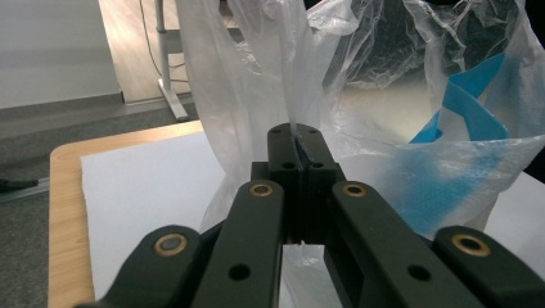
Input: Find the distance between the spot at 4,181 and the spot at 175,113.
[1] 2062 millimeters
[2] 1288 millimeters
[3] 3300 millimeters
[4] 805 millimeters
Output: [4]
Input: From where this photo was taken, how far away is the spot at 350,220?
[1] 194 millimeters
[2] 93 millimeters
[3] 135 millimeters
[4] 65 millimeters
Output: [4]
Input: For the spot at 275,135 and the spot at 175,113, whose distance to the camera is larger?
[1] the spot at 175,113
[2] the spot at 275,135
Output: [1]
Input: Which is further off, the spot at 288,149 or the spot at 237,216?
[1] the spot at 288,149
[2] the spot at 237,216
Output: [1]
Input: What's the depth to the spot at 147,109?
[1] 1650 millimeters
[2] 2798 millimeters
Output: [1]
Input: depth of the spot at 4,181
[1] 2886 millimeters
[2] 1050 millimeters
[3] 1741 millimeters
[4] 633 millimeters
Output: [2]
